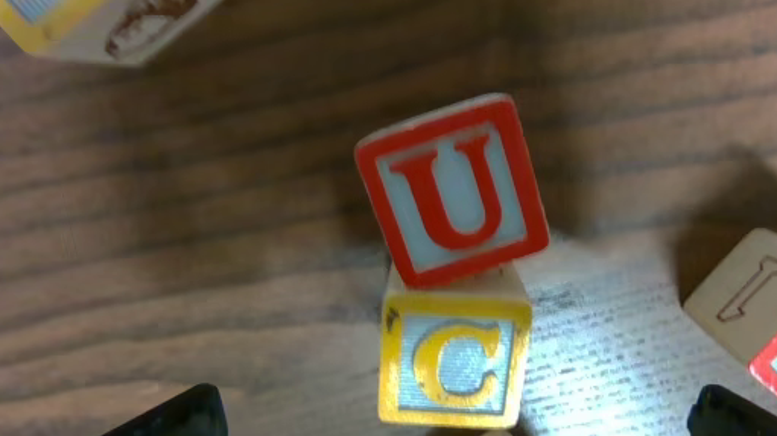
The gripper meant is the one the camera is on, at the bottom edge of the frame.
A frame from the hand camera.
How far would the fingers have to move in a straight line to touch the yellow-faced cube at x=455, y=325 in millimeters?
17 mm.
